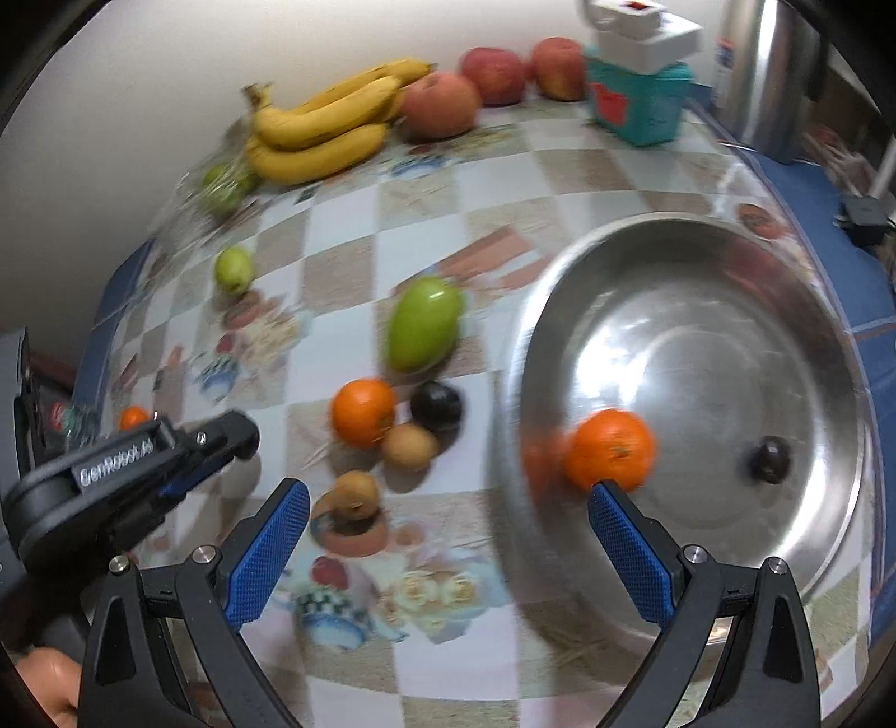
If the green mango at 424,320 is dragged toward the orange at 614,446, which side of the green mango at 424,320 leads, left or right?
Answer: right
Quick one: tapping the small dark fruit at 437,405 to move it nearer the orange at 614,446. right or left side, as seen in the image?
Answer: left
